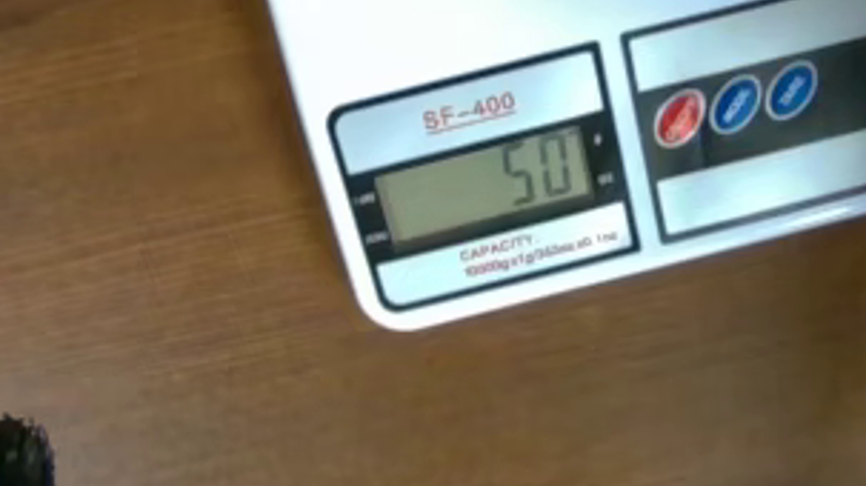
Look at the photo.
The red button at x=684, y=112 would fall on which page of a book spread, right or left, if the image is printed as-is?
right
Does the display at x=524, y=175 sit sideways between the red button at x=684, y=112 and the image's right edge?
no
